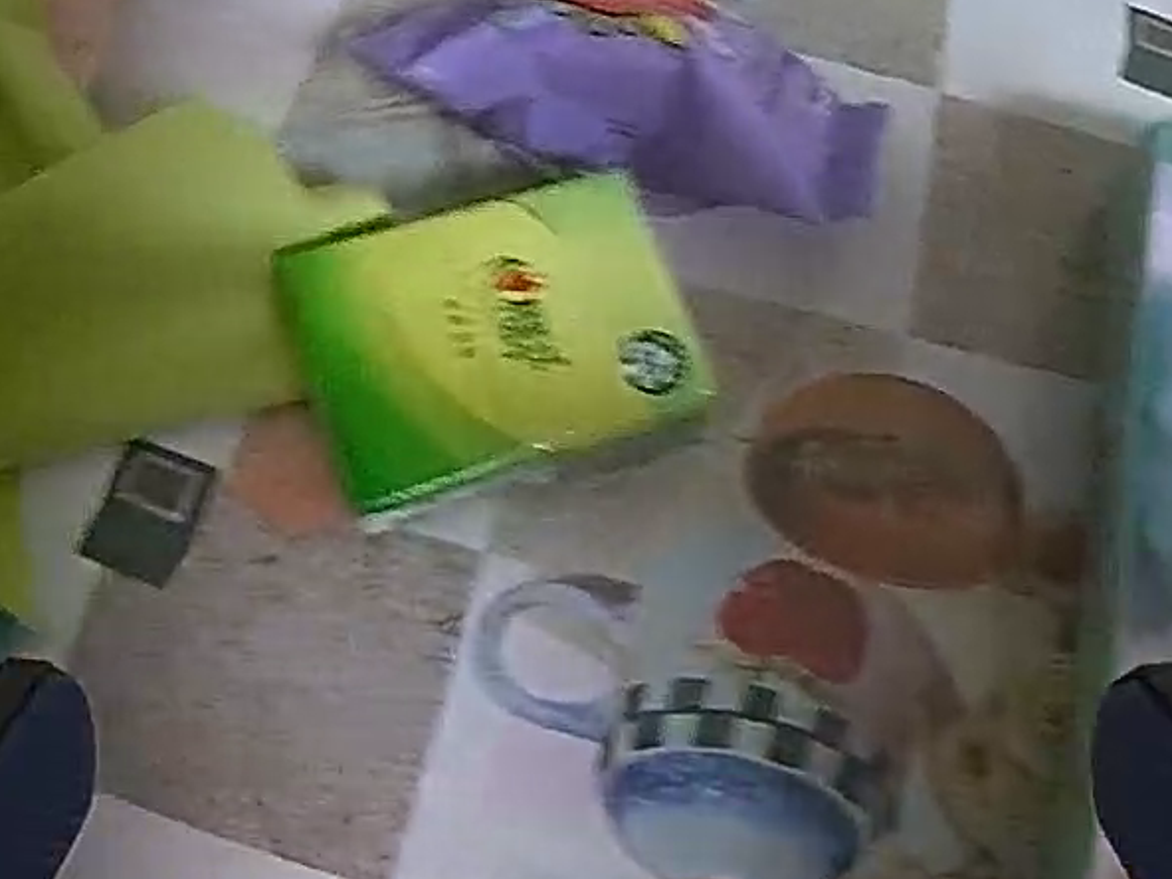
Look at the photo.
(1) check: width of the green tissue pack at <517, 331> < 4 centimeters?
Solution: No
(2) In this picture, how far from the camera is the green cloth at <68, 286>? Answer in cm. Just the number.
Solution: 18.7
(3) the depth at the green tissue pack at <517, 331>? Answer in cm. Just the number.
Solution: 19.8
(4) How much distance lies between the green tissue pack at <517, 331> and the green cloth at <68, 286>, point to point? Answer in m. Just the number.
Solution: 0.075
